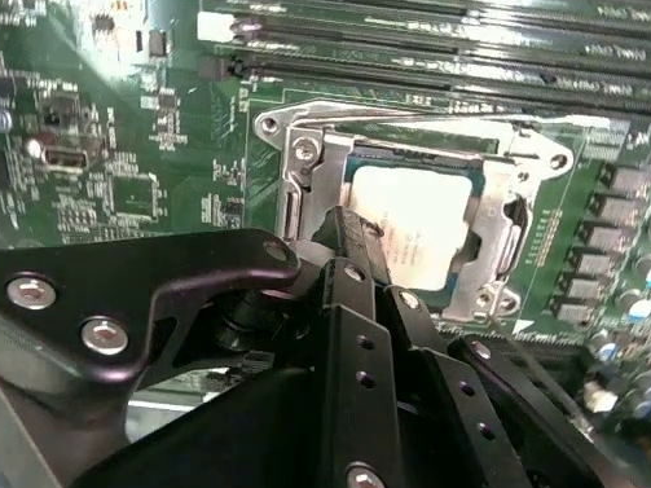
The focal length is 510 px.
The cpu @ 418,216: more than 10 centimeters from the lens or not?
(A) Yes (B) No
A

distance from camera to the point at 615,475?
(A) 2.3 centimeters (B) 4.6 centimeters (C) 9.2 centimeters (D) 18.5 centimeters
C

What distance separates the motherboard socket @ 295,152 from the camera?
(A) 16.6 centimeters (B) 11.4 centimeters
A

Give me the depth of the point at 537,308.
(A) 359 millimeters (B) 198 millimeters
B

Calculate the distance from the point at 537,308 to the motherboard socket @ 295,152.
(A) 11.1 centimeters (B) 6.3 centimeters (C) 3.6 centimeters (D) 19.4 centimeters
A

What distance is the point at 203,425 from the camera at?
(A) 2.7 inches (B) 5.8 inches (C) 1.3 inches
A

